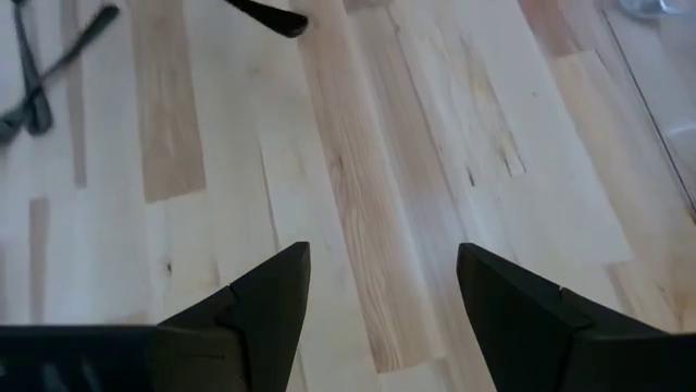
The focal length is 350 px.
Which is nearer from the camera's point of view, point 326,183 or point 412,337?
point 412,337

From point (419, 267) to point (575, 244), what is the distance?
10.1cm

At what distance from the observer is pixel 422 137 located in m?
0.251

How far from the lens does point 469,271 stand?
97 mm

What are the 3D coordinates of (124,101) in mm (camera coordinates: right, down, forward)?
(-180, -76, 277)

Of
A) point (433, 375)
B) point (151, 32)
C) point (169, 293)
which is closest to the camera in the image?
point (433, 375)

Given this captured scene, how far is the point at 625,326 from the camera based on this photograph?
60 millimetres

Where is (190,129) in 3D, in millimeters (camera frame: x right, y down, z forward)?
(-122, -52, 266)

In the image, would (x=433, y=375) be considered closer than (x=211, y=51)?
Yes

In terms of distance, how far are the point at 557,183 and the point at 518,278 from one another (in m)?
0.187

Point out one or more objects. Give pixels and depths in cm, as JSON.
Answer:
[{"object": "table", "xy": [380, 294], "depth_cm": 22.6}]

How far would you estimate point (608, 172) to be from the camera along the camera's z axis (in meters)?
0.235

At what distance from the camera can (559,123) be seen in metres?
0.246

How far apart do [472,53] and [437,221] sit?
13.3cm

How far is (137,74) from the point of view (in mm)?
283

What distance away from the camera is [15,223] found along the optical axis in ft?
0.842

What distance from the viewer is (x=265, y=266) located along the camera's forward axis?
3.37 inches

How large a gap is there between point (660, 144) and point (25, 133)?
1.540 feet
